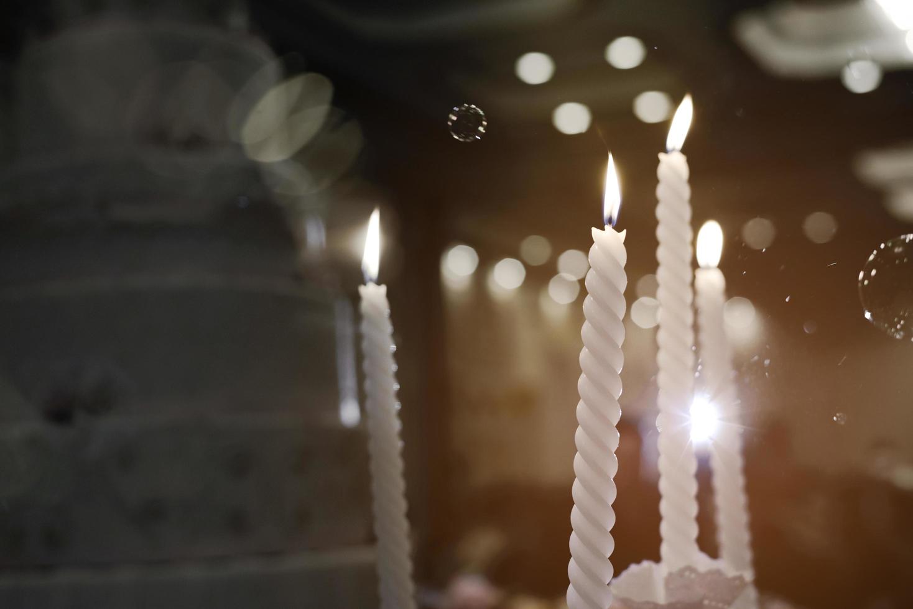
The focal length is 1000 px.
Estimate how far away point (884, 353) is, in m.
0.228
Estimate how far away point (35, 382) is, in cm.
22.9
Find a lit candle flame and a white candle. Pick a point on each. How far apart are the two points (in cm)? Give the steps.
Lit candle flame: at (612, 194), depth ≈ 14.9 cm
White candle: at (675, 351), depth ≈ 15.6 cm
Offset in the image plane ≈ 2.6 cm
Depth offset = 15.6 - 14.9 = 0.7 cm
Distance = √(offset in the image plane² + depth offset²) = √(2.6² + 0.7²) = 2.7 cm
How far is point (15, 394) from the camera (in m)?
0.229
